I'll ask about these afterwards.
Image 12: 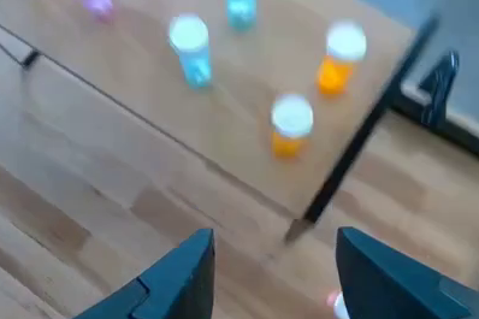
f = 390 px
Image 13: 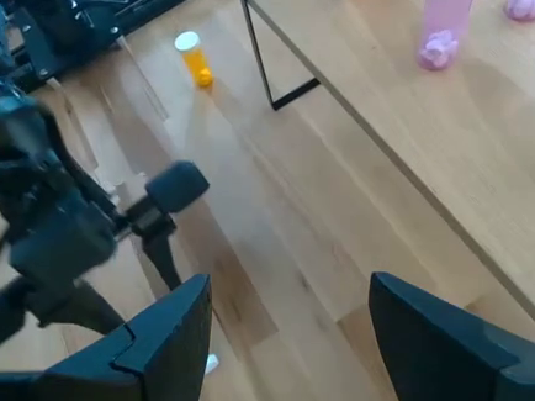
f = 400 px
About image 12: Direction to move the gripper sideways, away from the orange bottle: left.
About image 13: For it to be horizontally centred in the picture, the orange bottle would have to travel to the right.
